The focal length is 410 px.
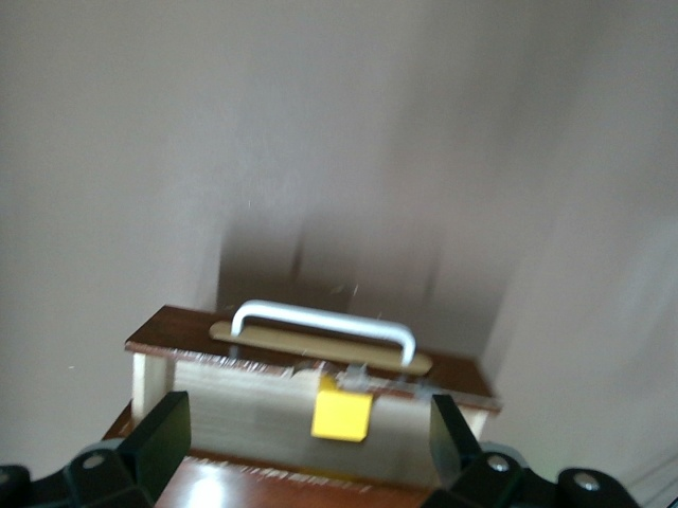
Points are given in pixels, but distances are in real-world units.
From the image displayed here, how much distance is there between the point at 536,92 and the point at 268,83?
29.2 centimetres

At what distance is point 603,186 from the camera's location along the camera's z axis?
1.550 feet

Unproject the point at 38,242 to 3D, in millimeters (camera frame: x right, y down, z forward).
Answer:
(-385, -16, 516)

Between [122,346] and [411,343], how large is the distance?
1.354 ft

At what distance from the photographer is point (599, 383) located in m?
0.559

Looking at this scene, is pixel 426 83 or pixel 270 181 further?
pixel 270 181

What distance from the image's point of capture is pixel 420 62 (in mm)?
436

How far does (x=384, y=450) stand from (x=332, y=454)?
0.056 metres

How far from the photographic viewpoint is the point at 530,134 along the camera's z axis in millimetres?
456

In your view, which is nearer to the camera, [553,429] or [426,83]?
[426,83]

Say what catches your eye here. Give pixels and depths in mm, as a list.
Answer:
- yellow cube (341, 410): 380 mm
- handle (324, 319): 373 mm

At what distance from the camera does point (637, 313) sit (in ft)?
1.715

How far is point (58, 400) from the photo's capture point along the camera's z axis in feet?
1.959

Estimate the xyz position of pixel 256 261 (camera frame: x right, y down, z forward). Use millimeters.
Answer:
(-107, 8, 516)

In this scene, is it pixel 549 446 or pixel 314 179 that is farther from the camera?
pixel 549 446

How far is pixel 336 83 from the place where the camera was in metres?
0.445

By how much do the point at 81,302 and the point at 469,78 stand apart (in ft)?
1.829

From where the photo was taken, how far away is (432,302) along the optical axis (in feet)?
1.725
